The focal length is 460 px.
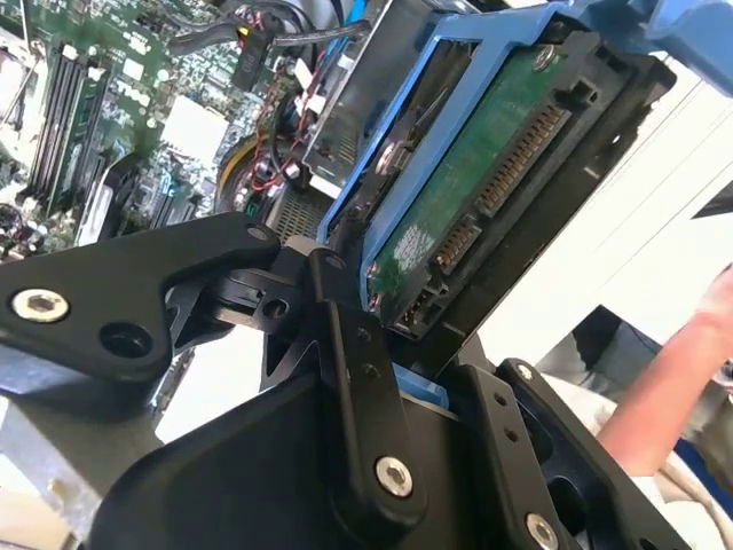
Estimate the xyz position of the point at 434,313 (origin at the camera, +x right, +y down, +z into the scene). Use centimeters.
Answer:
(1.7, 1.0, 10.9)

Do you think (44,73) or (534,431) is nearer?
(534,431)

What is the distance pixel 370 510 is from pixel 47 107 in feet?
1.492

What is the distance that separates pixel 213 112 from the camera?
0.387 metres

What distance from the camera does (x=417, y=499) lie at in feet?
0.218

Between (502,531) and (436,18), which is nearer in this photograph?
(502,531)

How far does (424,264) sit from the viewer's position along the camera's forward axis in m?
0.110

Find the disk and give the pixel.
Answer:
[482,183]

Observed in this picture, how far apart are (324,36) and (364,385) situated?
0.755 ft

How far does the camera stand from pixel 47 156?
0.405 meters

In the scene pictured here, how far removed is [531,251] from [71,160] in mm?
442

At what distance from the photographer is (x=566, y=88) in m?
0.088

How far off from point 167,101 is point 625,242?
48.6cm

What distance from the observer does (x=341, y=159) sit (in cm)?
28.6

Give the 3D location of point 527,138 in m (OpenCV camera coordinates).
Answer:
(0.034, -0.028, 0.095)

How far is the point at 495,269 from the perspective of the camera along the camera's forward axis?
0.102m

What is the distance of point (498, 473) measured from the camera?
0.080 metres

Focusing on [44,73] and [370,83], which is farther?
[44,73]
